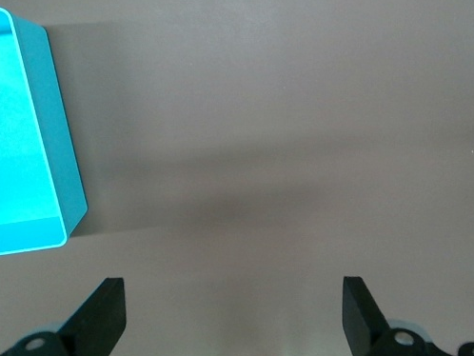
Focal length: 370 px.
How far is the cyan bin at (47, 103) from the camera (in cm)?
52.0
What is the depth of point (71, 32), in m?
0.53
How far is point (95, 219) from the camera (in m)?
0.61
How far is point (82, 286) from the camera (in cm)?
63.4
